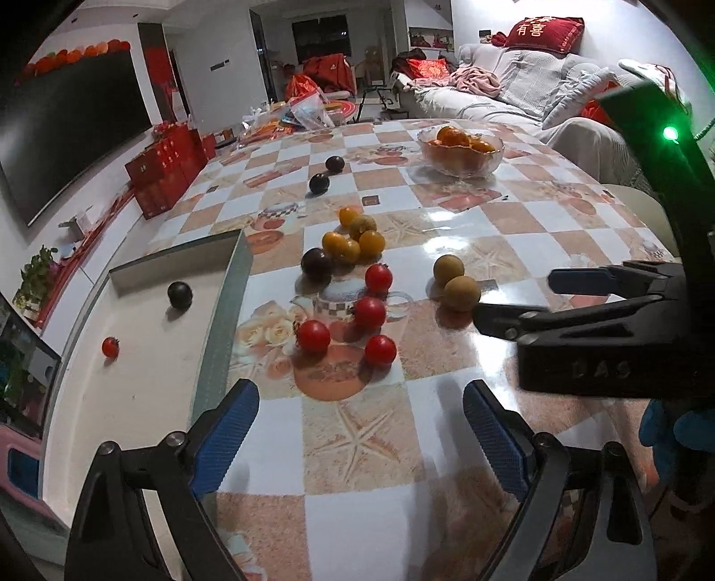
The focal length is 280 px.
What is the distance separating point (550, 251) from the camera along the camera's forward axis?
0.226 meters

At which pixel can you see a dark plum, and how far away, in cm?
(316, 265), 21.5 cm

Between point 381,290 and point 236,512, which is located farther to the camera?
point 381,290

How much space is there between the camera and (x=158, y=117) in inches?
78.89

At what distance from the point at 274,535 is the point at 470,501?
10.7 cm

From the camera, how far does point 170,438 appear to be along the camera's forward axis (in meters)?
0.065

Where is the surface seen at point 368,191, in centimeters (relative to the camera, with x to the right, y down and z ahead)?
(0.9, -14.1, 32.3)

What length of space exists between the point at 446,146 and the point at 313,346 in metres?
0.288

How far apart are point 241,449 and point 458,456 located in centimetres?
12.9

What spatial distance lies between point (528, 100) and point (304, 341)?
1.989 m

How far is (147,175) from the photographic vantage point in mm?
1521

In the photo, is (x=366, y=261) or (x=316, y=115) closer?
(x=366, y=261)

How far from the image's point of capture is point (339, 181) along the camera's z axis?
354 mm

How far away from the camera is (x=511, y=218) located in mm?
264

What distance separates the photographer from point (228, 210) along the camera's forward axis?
34.5 cm

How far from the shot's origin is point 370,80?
4.234 metres

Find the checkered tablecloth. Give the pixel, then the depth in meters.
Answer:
[514,224], 0.257 meters

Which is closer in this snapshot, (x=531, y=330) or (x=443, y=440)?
(x=531, y=330)

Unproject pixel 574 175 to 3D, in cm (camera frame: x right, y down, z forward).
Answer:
(38.7, -23.6, 34.5)
